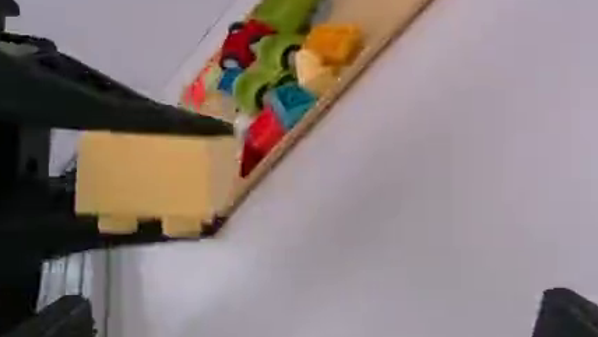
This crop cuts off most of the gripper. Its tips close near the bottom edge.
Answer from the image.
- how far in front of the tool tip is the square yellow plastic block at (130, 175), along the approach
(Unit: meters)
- 0.042 meters.
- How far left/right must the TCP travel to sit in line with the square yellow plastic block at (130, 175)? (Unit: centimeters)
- About 4.5 centimeters to the left.
